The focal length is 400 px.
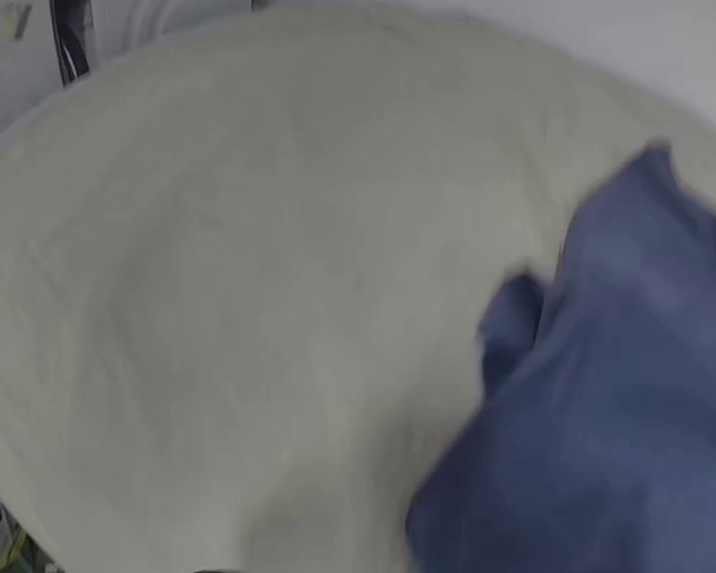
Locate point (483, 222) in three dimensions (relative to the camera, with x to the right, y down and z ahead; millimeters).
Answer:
(79, -44, 251)

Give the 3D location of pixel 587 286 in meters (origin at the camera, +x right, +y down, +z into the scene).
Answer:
(0.133, -0.005, 0.209)

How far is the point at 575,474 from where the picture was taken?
0.140 m

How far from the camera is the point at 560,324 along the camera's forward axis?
0.189 m

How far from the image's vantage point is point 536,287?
21.1cm

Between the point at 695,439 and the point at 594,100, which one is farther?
the point at 594,100

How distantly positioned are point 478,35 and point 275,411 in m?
0.876

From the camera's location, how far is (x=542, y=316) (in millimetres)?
196

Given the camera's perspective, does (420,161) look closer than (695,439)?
No

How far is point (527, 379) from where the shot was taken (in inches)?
6.66

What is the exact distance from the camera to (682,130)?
52.7 centimetres

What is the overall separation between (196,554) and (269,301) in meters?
0.125

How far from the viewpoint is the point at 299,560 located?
125 mm

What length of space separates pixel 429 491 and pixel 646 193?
0.326 m

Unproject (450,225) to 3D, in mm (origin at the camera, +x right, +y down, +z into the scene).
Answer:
(57, -40, 248)

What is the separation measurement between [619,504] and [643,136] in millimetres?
502

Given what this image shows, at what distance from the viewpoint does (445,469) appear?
5.71 inches

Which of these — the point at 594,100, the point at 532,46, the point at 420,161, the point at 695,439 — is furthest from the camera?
the point at 532,46

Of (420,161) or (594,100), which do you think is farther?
(594,100)

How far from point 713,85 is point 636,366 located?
1.077 m

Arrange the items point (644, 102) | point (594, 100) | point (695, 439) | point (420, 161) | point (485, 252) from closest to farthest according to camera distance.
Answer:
point (695, 439)
point (485, 252)
point (420, 161)
point (594, 100)
point (644, 102)

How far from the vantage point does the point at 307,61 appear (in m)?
0.487

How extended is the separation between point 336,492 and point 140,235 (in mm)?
213
